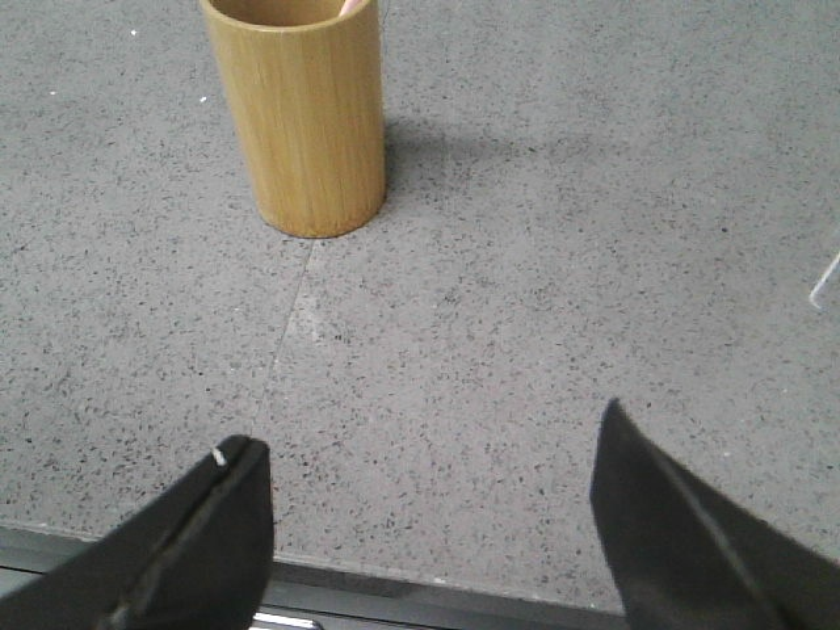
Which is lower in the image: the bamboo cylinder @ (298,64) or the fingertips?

The fingertips.

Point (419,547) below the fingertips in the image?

Yes.

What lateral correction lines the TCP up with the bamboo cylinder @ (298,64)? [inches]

Left by 2.2 inches.

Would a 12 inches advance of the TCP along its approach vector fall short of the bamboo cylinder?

No.

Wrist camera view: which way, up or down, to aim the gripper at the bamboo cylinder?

Up.

